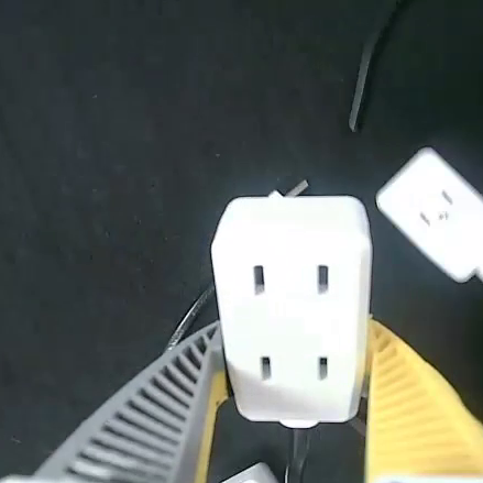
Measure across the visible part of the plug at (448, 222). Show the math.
Physical size: about 3.0 cm
Edges: (421, 250), (478, 193)
Size in pixels = sqrt((478 - 421)^2 + (250 - 193)^2) = 81 px
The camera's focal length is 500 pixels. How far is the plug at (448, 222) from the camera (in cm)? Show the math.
Distance from the camera = focal length * physical size / size in pixels = 500 * 3.0 / 81 = 18.5 cm
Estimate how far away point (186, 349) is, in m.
0.11
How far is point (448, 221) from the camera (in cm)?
19.6
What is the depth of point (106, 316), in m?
0.24
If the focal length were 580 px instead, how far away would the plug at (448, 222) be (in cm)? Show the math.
Distance from the camera = focal length * physical size / size in pixels = 580 * 3.0 / 81 = 21.5 cm
